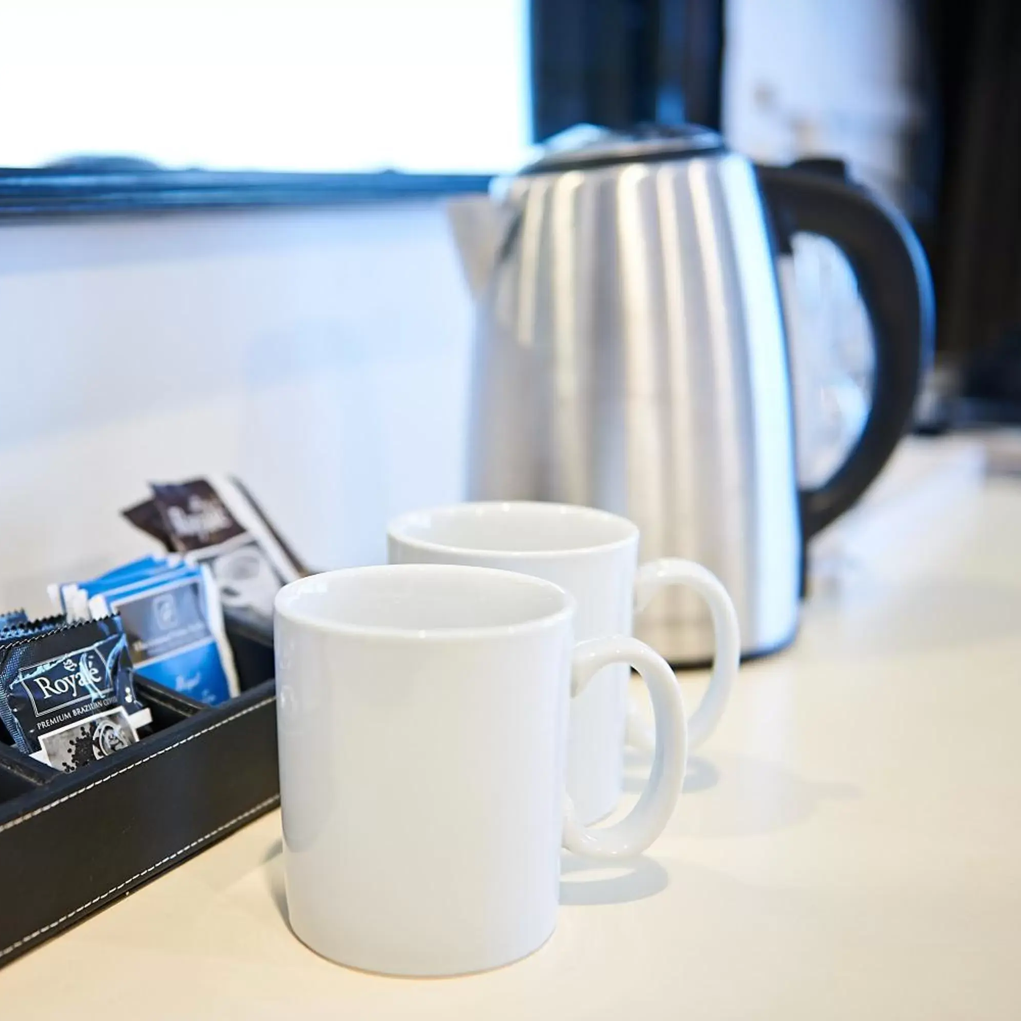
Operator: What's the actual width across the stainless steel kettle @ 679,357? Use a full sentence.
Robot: The stainless steel kettle @ 679,357 measures 20.6cm across.
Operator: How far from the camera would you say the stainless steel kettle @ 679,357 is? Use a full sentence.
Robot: The stainless steel kettle @ 679,357 lies at roughly 68.6cm from the camera.
